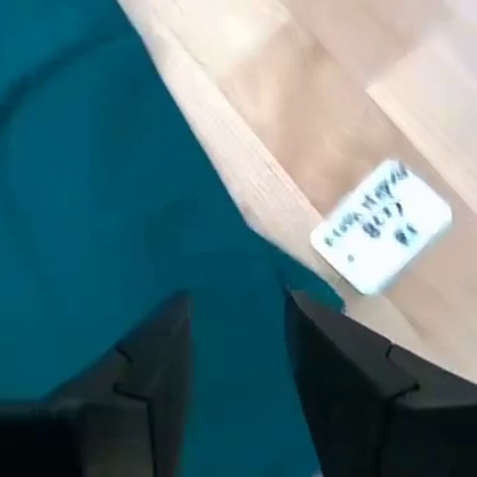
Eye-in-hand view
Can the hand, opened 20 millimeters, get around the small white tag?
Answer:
no
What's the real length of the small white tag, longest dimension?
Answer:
~51 millimeters
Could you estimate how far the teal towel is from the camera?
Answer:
~225 millimeters
